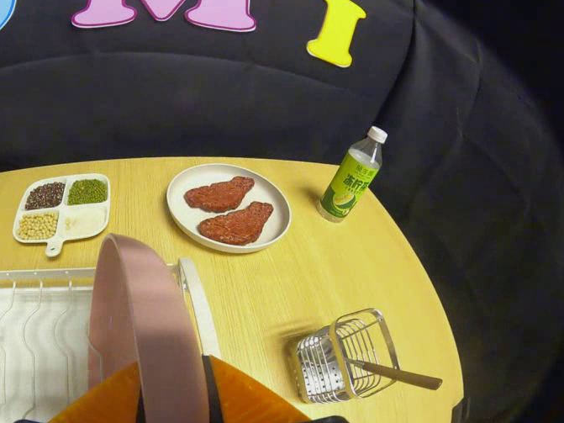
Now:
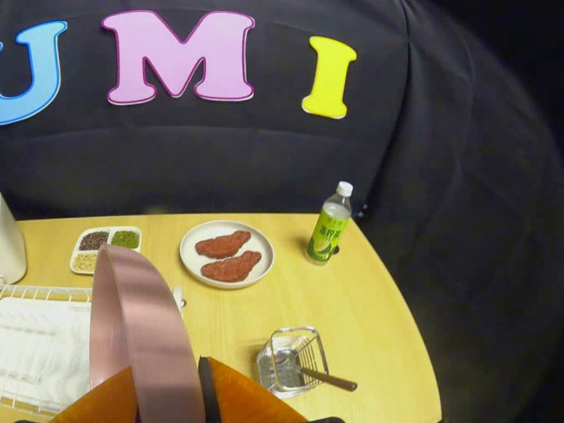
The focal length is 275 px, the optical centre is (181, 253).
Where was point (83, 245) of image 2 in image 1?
[30, 203]
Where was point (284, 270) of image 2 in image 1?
[301, 228]
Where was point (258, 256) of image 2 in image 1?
[269, 208]
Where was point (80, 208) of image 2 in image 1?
[28, 156]
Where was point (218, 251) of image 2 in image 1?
[216, 202]
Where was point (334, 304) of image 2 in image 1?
[362, 272]
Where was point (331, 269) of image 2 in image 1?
[349, 228]
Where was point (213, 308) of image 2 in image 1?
[221, 279]
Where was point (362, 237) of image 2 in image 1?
[370, 192]
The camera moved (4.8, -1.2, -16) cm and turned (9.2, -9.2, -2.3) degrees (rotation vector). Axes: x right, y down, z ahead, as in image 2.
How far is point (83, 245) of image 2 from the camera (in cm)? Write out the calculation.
In image 1: (30, 203)
Lens distortion: too large to triangulate
Estimated depth ≈ 59.7 cm
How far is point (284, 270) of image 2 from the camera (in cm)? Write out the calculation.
In image 1: (301, 228)
Lens distortion: too large to triangulate
Estimated depth ≈ 55.7 cm
